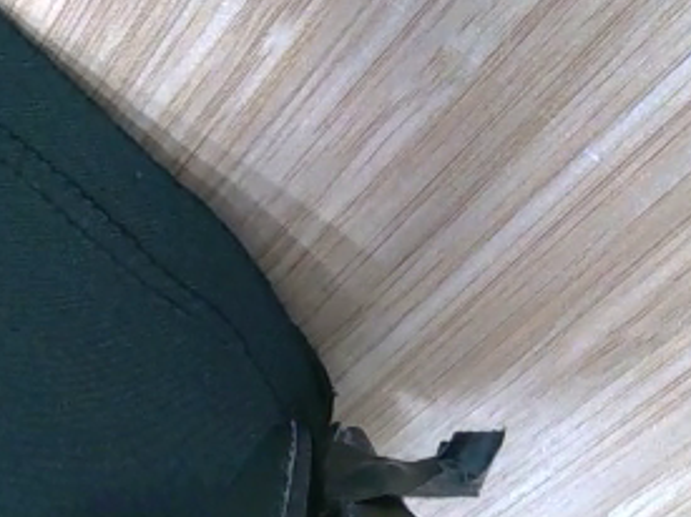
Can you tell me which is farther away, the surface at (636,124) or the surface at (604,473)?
The surface at (604,473)
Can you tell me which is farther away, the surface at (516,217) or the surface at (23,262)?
The surface at (23,262)
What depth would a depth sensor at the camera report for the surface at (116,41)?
Around 14.9 cm
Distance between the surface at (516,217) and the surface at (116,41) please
Around 6.5 cm
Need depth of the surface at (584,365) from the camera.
Around 14.6 cm
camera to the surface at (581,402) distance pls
Around 14.8 cm
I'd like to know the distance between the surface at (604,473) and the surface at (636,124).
Around 5.5 cm
